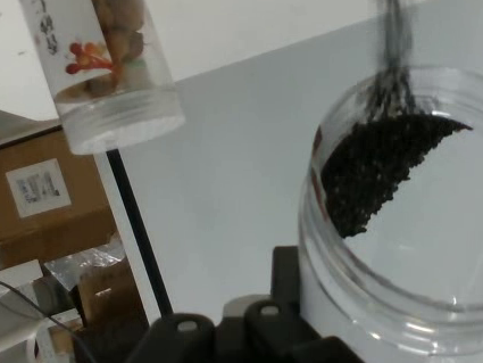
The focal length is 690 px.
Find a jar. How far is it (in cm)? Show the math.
Position in the image: (86, 17)
Edge pixels: (36, 43), (144, 6)
Span in the image = sqrt((144 - 36)^2 + (43 - 6)^2) = 114 px
Actual span: about 6.0 cm
Distance from the camera = focal length * actual span / span in the image = 690 * 6.0 / 114 = 36.3 cm
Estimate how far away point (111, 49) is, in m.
0.35
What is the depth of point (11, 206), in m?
1.37
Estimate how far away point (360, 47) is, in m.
1.00
